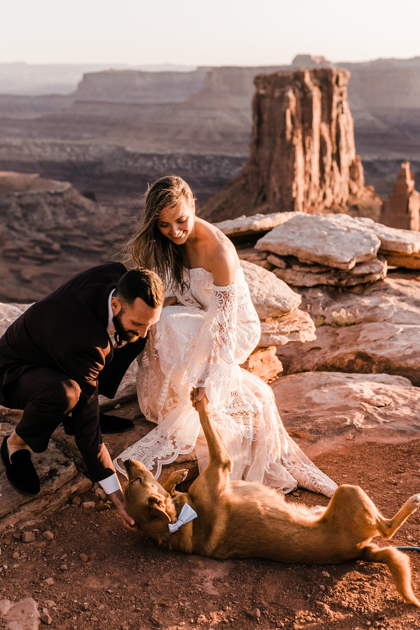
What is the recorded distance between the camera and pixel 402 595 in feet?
8.40

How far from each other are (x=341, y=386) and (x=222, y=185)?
5939 cm

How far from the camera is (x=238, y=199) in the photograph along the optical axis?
3548 centimetres

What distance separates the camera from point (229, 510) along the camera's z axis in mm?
2793

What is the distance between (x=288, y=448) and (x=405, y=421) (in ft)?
4.00

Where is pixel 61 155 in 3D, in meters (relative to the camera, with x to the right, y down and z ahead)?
(-19.45, -20.90, 74.00)

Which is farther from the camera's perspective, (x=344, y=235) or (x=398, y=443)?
(x=344, y=235)

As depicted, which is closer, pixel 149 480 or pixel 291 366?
pixel 149 480

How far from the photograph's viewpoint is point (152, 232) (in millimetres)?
3559

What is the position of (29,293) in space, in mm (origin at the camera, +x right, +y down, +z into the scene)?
(-9548, -1130, 29955)

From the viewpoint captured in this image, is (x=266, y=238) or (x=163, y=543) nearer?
(x=163, y=543)

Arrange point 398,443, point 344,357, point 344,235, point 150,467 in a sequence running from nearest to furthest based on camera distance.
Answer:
point 150,467, point 398,443, point 344,357, point 344,235

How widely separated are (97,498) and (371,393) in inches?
98.9

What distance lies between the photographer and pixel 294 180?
32.0m

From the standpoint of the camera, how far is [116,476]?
118 inches

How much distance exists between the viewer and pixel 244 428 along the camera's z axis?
3.50 metres

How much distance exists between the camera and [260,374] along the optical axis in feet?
17.0

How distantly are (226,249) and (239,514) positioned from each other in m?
1.60

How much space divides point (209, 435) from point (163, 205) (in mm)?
1338

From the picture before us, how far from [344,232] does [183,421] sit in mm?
5402

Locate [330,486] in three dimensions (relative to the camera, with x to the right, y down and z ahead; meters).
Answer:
(0.71, 1.01, 3.44)

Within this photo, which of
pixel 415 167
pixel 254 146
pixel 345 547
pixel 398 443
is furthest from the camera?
pixel 415 167

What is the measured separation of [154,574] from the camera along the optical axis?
2.74 meters
